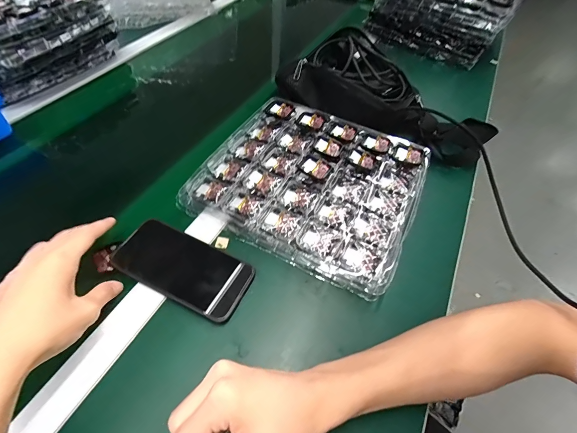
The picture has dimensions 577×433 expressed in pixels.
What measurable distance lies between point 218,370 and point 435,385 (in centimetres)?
19.6

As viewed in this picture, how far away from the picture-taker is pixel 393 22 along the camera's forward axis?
75.9 cm

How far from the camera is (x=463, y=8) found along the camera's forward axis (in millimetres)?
689

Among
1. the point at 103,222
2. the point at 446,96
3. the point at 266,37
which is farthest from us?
the point at 266,37

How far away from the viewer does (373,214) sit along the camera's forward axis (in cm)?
41.2

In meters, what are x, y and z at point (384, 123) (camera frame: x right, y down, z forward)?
(0.162, -0.157, 0.529)

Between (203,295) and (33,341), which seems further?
(203,295)

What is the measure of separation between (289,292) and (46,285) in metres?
0.239

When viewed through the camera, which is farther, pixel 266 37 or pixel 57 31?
pixel 266 37

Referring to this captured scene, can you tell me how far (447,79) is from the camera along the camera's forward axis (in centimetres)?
79.8

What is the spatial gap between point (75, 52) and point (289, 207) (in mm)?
560

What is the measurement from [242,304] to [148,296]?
0.109m

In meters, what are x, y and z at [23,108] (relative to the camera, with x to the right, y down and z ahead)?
(-0.487, -0.197, 0.576)

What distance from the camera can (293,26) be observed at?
130.9cm

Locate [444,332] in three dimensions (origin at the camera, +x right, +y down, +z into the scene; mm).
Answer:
(157, 117, 315)

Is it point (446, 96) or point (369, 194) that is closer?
point (369, 194)

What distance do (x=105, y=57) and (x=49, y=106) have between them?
0.534 feet

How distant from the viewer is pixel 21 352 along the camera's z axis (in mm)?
235

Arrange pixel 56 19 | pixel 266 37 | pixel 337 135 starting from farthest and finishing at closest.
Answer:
1. pixel 266 37
2. pixel 56 19
3. pixel 337 135

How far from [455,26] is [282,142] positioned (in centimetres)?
54.7

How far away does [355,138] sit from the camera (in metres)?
0.495

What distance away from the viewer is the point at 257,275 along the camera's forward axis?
15.11 inches

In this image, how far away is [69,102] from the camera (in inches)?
25.97
